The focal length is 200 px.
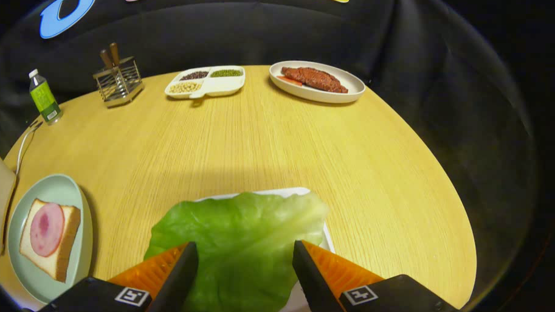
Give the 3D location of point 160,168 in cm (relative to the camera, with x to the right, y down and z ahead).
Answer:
(-13.4, 1.4, 20.2)

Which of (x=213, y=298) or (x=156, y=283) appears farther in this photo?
(x=213, y=298)

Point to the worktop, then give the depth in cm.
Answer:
[250,140], 25.2 cm

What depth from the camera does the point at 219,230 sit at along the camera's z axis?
0.131 metres

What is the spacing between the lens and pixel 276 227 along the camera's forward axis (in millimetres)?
137

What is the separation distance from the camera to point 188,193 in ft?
0.593

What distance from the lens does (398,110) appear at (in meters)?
0.638

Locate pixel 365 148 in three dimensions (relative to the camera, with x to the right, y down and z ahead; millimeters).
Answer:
(125, -15, 262)

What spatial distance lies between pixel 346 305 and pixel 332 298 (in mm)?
13

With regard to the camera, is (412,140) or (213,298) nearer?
(213,298)

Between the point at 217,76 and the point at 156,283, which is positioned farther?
the point at 217,76

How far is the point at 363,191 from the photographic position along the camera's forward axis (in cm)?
20.2

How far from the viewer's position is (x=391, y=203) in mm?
191

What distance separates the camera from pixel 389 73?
23.52 inches

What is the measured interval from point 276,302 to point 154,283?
80 mm

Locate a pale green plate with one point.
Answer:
(64,189)

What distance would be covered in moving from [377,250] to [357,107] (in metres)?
0.297

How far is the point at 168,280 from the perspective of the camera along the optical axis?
0.073 m

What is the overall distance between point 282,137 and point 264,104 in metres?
0.105

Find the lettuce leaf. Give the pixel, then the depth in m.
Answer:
(237, 250), 0.121 m
